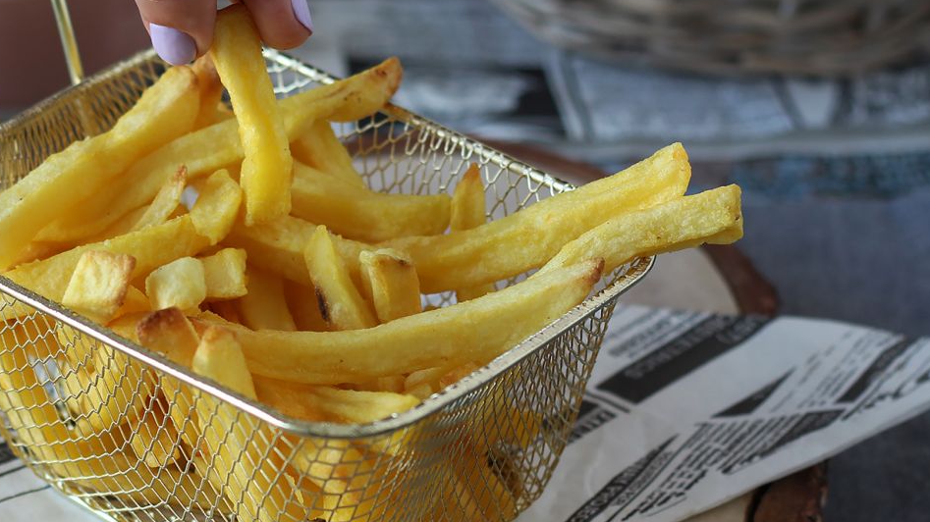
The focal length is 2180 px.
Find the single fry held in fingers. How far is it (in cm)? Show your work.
Position in the image: (253, 116)
Edges: (233, 5), (273, 218)
Span in pixels = √((273 - 233)² + (218 - 5)²) = 217 px
Actual span ≈ 3.4 cm
Distance from the camera = focal length × actual span / span in pixels = 2180 × 3.4 / 217 = 34.2 cm
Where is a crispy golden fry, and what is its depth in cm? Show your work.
Position in the image: (420, 333)
Edges: (254, 371), (601, 275)
Span in pixels = √((601 - 254)² + (371 - 275)²) = 360 px
Actual span ≈ 5.4 cm
Distance from the camera = focal length × actual span / span in pixels = 2180 × 5.4 / 360 = 32.7 cm
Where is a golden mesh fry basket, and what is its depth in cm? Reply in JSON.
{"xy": [227, 441], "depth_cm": 32.7}
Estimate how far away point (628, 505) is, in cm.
37.7
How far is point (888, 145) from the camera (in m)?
0.531
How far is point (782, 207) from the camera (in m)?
0.500
